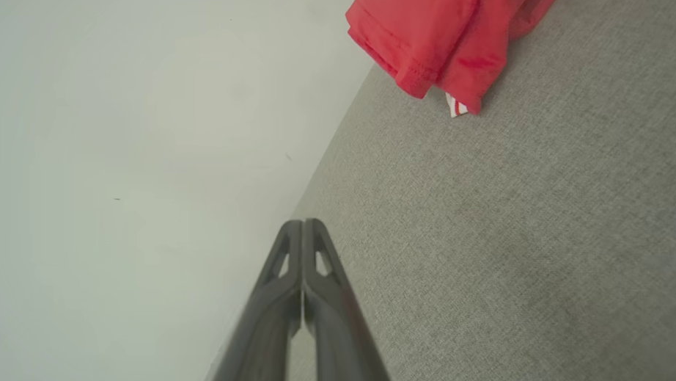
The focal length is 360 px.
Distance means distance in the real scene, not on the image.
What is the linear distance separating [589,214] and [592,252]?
0.017m

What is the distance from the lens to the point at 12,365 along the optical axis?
61.0cm

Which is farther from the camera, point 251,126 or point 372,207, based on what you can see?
point 251,126

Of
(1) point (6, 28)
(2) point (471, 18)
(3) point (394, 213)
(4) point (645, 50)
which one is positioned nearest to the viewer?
(4) point (645, 50)

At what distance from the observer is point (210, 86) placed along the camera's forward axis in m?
0.560

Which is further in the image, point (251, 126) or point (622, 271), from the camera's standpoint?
point (251, 126)

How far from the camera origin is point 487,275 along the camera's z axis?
188 millimetres

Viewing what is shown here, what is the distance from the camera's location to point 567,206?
6.61 inches

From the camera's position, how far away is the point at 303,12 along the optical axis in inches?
21.41

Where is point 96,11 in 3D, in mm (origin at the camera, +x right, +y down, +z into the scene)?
(-340, -253, 495)

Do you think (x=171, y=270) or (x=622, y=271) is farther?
(x=171, y=270)

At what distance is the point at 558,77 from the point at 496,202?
7.4 centimetres

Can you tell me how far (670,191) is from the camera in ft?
0.450

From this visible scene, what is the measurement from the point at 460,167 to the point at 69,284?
705mm

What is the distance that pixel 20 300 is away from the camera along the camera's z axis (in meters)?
0.574

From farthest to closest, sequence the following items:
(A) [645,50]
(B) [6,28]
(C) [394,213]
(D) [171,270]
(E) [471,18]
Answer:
(D) [171,270], (B) [6,28], (C) [394,213], (E) [471,18], (A) [645,50]

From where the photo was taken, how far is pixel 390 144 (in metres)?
0.343

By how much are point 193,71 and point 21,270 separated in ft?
1.503

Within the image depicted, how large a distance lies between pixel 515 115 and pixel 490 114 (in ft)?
0.069

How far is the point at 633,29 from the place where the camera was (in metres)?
0.175

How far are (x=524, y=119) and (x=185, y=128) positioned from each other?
51.4cm

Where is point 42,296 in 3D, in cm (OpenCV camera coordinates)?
(-53.7, 19.1, 59.1)

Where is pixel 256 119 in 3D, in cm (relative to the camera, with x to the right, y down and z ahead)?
(-13.6, -11.6, 59.2)
